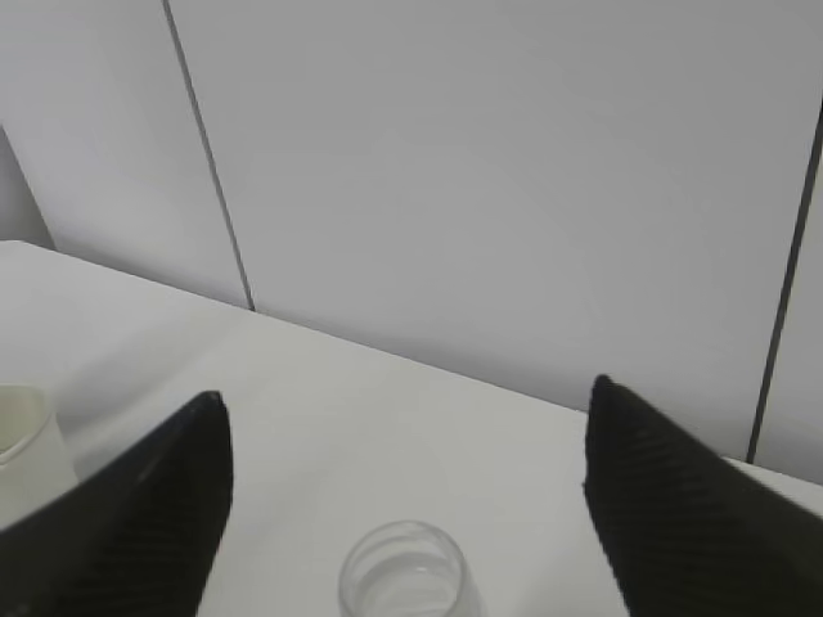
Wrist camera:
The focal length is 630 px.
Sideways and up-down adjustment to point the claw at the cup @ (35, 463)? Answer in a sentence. Depth aside, aligning with the cup @ (35, 463) needs a move of 19.1 cm to the left and 14.8 cm down.
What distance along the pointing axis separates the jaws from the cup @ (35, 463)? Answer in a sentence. Along where the gripper points, the separation between its tips and the cup @ (35, 463) is 16.8 cm.
